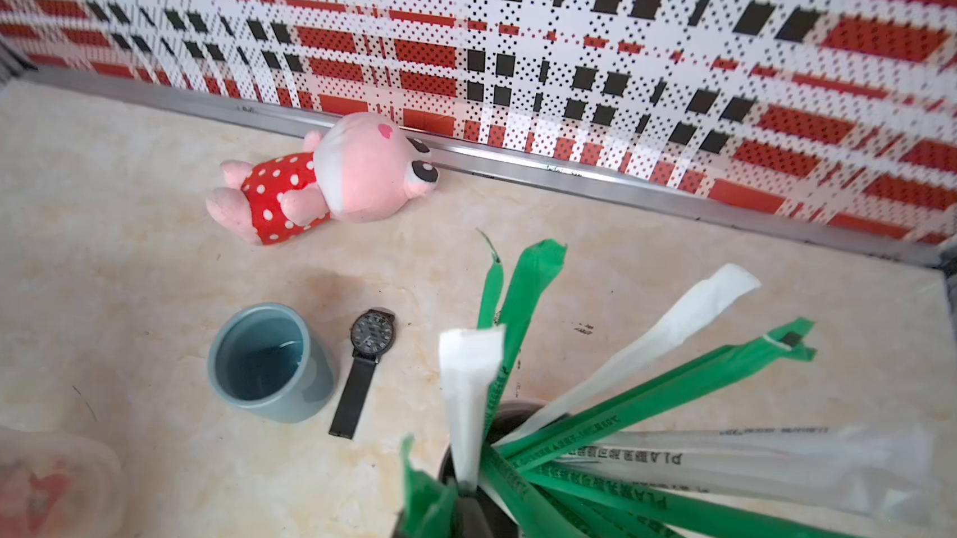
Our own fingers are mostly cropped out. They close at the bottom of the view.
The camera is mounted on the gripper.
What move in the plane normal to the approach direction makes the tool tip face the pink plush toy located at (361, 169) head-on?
66 mm to the left, then 52 mm up

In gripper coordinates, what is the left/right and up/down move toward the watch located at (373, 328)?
60 mm to the left, then 74 mm down

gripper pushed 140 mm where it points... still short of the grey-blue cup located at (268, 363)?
yes

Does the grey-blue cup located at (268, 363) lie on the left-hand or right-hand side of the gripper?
left

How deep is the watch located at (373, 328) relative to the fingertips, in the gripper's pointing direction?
247 mm

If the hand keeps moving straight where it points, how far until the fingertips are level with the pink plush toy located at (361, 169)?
286 mm

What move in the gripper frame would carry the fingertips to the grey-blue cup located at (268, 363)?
148 mm to the left, then 90 mm down, then 216 mm forward

